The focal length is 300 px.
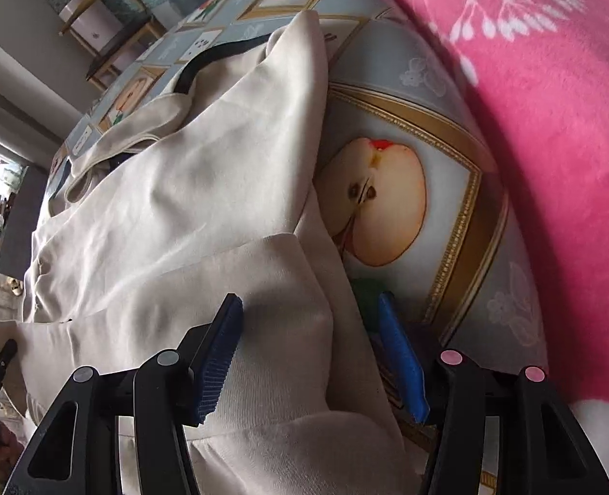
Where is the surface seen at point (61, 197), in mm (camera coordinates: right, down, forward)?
(-351, -65, 320)

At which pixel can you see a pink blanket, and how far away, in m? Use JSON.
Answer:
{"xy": [543, 78], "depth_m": 0.096}

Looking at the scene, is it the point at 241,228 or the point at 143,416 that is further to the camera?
the point at 241,228

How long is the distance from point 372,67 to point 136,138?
0.204 m

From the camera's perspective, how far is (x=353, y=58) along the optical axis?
0.168 metres

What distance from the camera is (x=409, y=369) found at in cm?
8.1

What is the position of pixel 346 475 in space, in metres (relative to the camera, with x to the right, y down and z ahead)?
(0.013, 0.074, 0.075)

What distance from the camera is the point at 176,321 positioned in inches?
5.33

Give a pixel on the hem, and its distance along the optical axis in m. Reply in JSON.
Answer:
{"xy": [282, 320], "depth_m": 0.113}

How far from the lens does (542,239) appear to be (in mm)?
114

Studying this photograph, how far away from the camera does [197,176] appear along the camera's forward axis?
0.184 meters

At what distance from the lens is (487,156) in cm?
13.1

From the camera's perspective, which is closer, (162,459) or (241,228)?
(162,459)

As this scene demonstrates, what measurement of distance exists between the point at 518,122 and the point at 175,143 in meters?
0.232

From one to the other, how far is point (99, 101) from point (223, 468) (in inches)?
24.38

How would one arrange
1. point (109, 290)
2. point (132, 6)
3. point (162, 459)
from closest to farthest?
point (162, 459) < point (109, 290) < point (132, 6)

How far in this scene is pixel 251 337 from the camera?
11.2cm

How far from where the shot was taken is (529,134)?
11.5 cm

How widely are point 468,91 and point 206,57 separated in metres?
0.230
